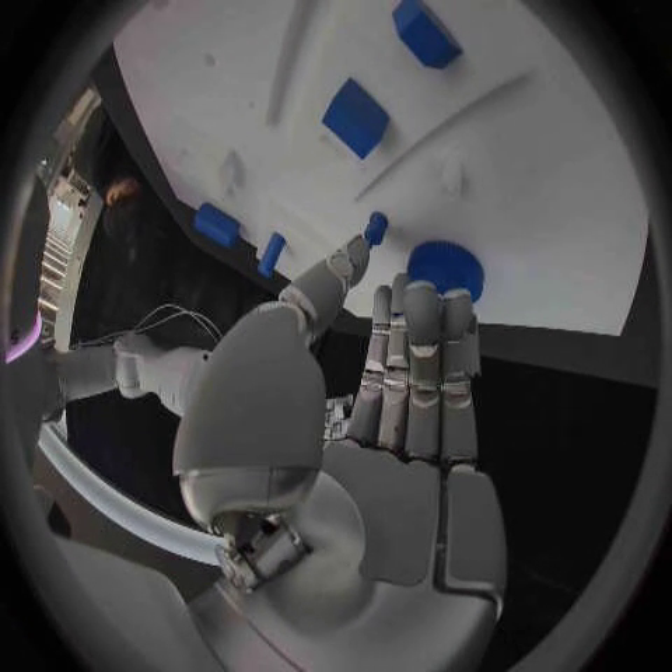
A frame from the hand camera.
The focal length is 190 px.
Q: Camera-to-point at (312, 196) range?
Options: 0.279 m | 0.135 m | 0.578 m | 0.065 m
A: 0.135 m
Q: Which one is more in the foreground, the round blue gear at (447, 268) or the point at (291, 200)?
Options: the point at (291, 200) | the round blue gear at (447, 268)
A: the round blue gear at (447, 268)
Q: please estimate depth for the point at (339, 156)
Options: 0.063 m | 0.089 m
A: 0.089 m
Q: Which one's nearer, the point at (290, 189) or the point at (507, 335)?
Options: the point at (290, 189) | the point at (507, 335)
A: the point at (290, 189)
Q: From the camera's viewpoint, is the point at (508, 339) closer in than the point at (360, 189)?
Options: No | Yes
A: No
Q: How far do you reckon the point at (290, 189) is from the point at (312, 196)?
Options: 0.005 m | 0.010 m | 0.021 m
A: 0.021 m
